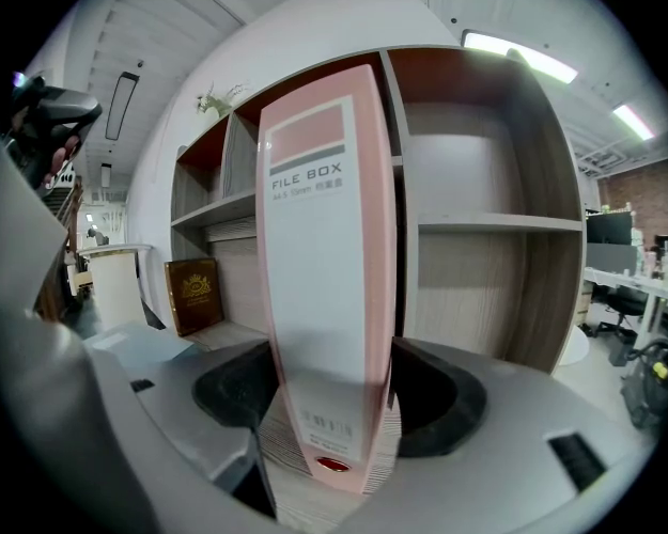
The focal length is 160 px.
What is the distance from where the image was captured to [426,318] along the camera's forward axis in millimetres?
277

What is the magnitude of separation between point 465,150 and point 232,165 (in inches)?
17.67

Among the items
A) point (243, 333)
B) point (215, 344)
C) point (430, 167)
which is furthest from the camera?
point (243, 333)

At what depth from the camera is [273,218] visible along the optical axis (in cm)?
6.3

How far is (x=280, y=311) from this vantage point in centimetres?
6.9

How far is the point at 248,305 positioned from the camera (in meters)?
0.448

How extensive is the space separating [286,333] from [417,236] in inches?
5.71

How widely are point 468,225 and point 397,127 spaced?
13.7 cm

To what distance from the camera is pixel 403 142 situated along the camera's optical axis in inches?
5.35

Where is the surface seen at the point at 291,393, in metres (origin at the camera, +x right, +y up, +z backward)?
(-0.024, -0.072, -0.076)

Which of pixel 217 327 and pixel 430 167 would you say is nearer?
pixel 430 167

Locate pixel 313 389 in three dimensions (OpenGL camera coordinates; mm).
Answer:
(-10, -62, -70)

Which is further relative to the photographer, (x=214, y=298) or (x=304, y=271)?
(x=214, y=298)

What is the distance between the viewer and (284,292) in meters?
0.066

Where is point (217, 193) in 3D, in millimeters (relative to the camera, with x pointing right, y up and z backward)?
(-390, 242, -442)

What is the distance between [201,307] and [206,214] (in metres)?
0.308

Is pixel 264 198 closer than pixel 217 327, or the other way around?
pixel 264 198

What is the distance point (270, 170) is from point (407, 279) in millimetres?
152

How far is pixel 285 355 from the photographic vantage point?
0.236 ft

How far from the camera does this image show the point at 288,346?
70 mm

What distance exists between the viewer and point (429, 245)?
10.22 inches

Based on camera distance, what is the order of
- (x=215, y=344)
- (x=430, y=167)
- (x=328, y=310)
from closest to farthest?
(x=328, y=310)
(x=430, y=167)
(x=215, y=344)

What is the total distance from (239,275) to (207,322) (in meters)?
0.208
